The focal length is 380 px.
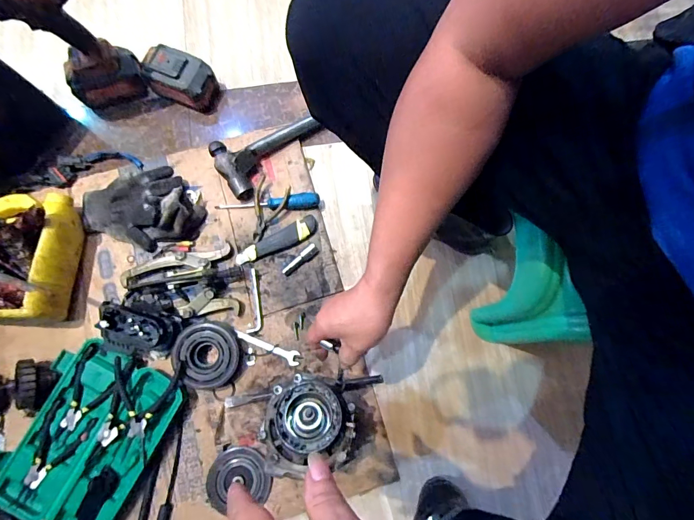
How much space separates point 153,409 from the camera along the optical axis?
24.42 inches

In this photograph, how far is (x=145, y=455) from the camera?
61.1 centimetres

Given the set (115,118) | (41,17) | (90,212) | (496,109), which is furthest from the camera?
(115,118)

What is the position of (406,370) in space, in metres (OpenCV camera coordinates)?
(0.107, 0.200, 0.679)

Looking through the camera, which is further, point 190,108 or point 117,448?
point 190,108

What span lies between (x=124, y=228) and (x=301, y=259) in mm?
344

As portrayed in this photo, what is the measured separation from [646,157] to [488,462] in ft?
1.770

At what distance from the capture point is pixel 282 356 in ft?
2.222

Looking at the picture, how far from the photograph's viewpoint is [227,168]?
70.3 centimetres

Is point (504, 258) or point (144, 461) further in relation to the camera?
point (504, 258)

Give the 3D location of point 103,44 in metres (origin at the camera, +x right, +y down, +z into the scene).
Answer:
(-0.443, -0.392, 0.683)

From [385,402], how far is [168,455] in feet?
1.263

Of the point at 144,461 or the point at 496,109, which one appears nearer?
the point at 496,109

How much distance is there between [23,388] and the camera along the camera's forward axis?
2.062 feet

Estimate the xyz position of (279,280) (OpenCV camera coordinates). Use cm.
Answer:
(-12.6, 3.9, 70.3)

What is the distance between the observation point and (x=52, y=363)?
65.2 cm

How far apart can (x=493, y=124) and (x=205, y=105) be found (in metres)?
0.649

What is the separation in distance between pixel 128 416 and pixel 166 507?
16.7 centimetres

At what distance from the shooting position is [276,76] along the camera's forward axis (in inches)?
33.09

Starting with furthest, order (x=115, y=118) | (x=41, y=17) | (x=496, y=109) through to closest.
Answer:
(x=115, y=118), (x=41, y=17), (x=496, y=109)

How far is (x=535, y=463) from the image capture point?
62.9cm

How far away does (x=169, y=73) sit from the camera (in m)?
0.713

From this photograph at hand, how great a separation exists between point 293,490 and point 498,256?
0.560 m
